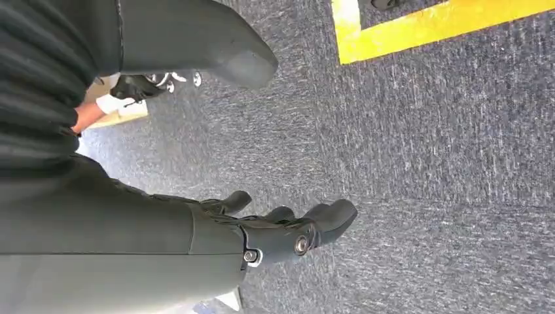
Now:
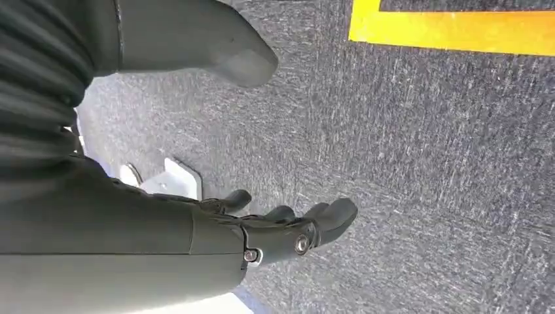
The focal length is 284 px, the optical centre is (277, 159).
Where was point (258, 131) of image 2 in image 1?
[275, 179]
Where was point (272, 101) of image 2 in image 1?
[283, 145]
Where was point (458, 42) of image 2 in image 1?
[447, 30]
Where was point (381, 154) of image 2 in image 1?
[408, 164]
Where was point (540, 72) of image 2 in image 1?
[544, 29]
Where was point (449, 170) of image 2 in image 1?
[487, 158]
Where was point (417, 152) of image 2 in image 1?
[445, 150]
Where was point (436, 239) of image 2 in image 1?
[504, 242]
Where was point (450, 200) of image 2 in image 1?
[503, 191]
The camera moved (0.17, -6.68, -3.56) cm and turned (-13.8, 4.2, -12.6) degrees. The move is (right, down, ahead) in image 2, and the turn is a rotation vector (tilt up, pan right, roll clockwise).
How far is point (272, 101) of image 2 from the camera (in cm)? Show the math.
Same point in image 1: (283, 145)
Lens distortion: small
Without the rotation = (283, 145) rotated by (13.8, -4.2, 12.6) degrees = (273, 74)
Parallax in y = 74 - 101 = -27 px
Pixels from centre = 74 - 159 = -85 px
Depth = (focal length * move down - pixels from centre * move ahead) / parallax = (284 * (-6.68) - (-85) * (-3.56)) / (-27) = (-1897.12 - 302.6) / (-27) = -2199.72 / (-27) = 81.5 cm
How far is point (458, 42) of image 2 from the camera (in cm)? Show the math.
Same point in image 1: (447, 30)
Lens distortion: small
Without the rotation = (447, 30) rotated by (13.8, -4.2, 12.6) degrees = (473, -10)
Parallax in y = -10 - 42 = -52 px
Pixels from centre = -10 - 159 = -169 px
Depth = (focal length * move down - pixels from centre * move ahead) / parallax = (284 * (-6.68) - (-169) * (-3.56)) / (-52) = (-1897.12 - 601.64) / (-52) = -2498.76 / (-52) = 48.1 cm
